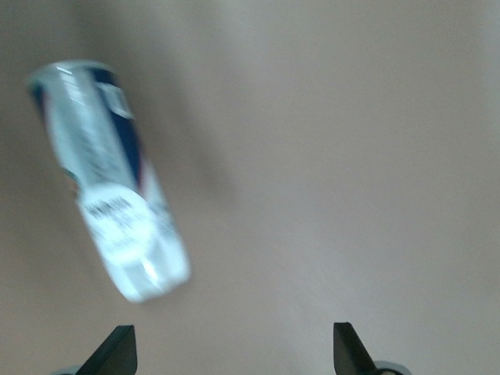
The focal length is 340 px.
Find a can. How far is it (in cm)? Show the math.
Location: (86, 114)
Endpoints: (72, 192), (149, 162)
Size in pixels = sqrt((149 - 72)^2 + (192 - 162)^2) = 83 px
Physical size: about 6.8 cm
Depth = focal length * physical size / size in pixels = 340 * 6.8 / 83 = 27.9 cm
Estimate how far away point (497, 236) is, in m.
0.397
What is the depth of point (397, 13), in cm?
36.1
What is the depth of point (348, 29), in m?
0.358
